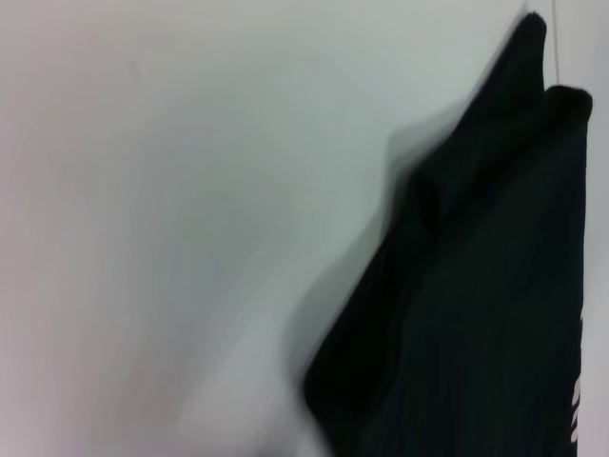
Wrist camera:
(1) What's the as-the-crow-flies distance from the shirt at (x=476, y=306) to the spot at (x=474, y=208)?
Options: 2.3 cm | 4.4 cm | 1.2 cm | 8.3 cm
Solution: 4.4 cm
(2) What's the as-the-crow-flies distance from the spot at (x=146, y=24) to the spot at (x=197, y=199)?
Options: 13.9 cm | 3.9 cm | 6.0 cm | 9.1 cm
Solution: 3.9 cm
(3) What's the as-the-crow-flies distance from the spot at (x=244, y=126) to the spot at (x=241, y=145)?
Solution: 0.5 cm
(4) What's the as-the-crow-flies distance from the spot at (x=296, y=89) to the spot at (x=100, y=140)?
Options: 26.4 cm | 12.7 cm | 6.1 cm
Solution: 6.1 cm
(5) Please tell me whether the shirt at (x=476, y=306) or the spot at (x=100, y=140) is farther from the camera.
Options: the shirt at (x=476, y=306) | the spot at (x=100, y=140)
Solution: the shirt at (x=476, y=306)
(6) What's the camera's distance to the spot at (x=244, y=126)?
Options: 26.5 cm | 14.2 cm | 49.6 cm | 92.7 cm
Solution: 14.2 cm
